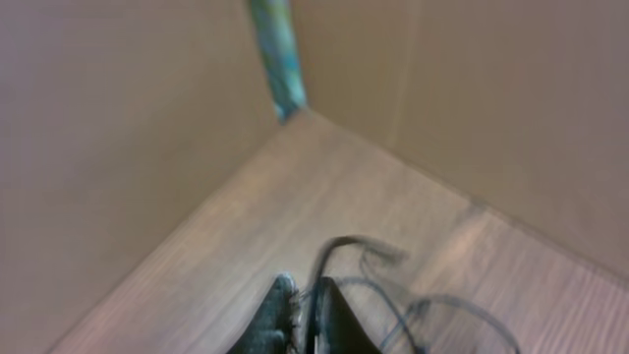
Q: Determine whether the spot at column 453, row 147 is located at a distance greater than 0.2 m from the camera.
A: yes
Q: Does the spot at column 256, row 24 lie beyond 1.2 m of the camera?
A: no
Q: How much more depth does the spot at column 143, row 146 have than the spot at column 592, row 108?
A: 0.123 m
Q: How far from the spot at column 143, row 146 is the spot at column 592, row 108?
A: 0.525 m
Q: How distant is the spot at column 595, row 311 from the spot at column 453, row 147?
A: 0.285 m
Q: depth of the spot at column 595, row 311
A: 0.424 m
